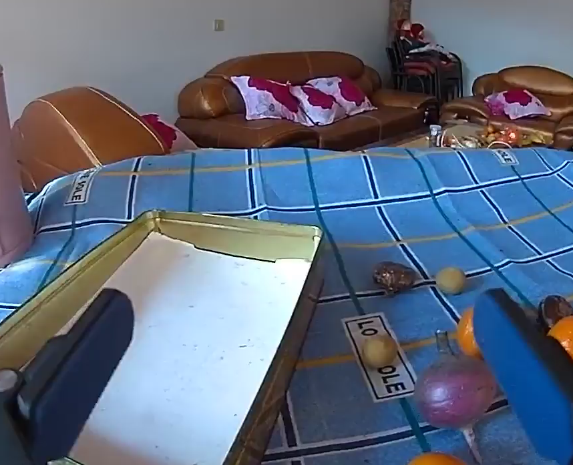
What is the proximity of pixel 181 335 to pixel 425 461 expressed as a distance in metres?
0.208

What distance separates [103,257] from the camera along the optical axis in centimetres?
36.0

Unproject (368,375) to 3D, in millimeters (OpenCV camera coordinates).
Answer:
(58, 104, 277)

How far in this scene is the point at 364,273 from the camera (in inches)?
15.70

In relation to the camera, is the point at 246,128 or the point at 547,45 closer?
the point at 246,128

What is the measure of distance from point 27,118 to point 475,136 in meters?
2.244

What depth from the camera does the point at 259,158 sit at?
541 millimetres

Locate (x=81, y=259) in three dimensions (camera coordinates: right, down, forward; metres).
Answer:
(-0.179, 0.029, 0.326)

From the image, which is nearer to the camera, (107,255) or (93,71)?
(107,255)

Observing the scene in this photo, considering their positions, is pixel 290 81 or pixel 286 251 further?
pixel 290 81

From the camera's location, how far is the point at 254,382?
0.883 feet

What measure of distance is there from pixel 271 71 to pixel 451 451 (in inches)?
117.91

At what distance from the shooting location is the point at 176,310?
1.119 feet

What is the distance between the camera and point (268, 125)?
2371 millimetres

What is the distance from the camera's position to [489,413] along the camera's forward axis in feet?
0.754

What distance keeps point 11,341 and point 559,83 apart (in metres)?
4.069

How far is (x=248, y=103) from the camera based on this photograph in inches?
99.16
